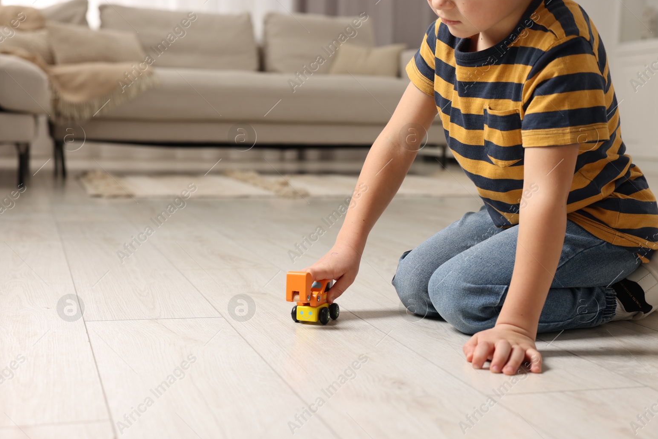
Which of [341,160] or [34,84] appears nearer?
[34,84]

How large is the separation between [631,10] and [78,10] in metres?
3.09

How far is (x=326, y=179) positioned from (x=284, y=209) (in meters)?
0.92

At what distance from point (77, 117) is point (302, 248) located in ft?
5.29

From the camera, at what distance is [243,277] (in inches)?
44.0

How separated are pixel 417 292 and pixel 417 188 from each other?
5.54ft

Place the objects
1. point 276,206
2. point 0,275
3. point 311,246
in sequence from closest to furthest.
point 0,275, point 311,246, point 276,206

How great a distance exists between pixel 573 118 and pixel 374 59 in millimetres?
2913

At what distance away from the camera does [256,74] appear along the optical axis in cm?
300

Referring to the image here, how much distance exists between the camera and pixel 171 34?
3.42 m

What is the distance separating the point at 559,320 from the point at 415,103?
1.09 ft

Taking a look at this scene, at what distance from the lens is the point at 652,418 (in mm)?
584

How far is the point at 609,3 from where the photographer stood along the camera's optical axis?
13.5 ft

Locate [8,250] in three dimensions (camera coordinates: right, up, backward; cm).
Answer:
(-60, -6, -128)

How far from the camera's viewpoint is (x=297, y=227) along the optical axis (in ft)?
5.43

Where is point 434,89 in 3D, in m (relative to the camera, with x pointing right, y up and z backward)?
(0.14, 0.17, -0.88)

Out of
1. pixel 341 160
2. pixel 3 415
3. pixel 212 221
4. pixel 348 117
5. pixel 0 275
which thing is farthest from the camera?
pixel 341 160

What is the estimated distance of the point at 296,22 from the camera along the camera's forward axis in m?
3.63

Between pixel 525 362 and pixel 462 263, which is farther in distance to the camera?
pixel 462 263

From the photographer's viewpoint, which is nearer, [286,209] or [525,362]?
[525,362]

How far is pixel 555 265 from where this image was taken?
70 cm

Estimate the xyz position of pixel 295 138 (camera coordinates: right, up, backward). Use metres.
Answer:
(-0.15, 0.36, -3.02)

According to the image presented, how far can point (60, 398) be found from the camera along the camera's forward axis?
0.60 metres
